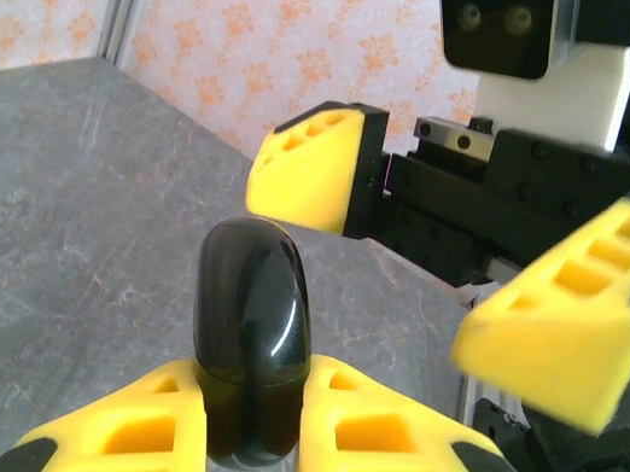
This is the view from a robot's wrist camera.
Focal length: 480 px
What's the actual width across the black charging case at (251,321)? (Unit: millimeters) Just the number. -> 19
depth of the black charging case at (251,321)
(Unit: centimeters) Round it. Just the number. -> 8
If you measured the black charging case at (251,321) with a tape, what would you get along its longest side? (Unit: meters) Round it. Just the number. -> 0.04
